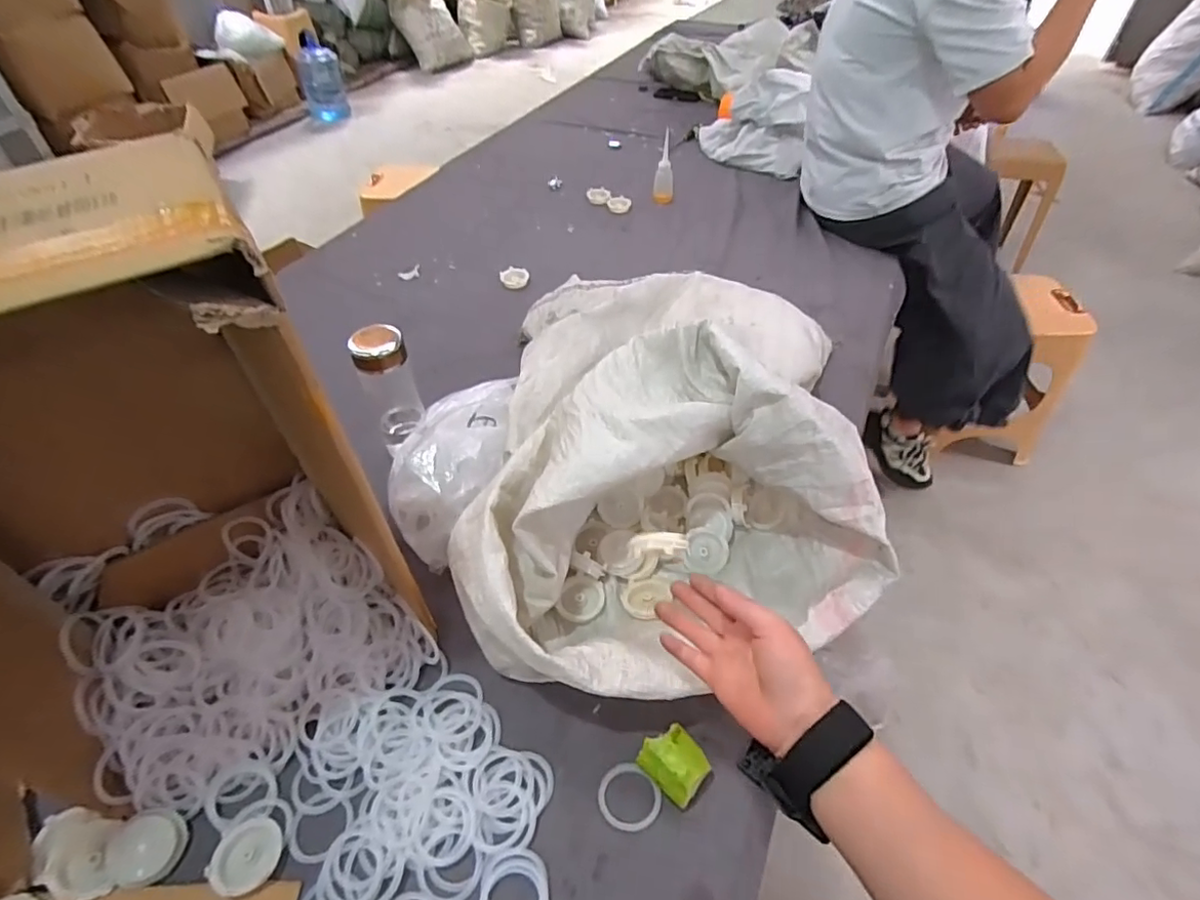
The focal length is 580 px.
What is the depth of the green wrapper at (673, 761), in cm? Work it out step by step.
Opposite edges: (644, 738), (696, 795)
Actual size ≈ 7.4 cm
Size in pixels = √((696 - 644)² + (795 - 738)²) = 77 px
Depth = focal length · actual size / size in pixels = 580 · 7.4 / 77 = 55.7 cm
